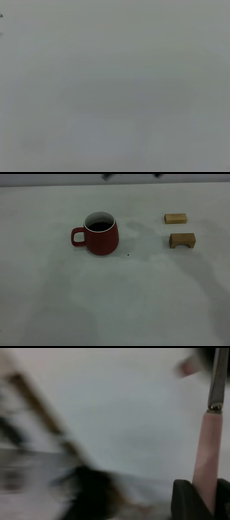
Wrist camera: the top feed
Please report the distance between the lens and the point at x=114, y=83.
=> 50.8 cm
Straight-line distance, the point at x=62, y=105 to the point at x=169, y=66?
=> 10.5 cm
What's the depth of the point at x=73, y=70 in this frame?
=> 51.6 cm
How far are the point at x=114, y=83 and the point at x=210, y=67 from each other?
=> 9.1 cm
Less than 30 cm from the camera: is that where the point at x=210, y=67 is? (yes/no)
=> no
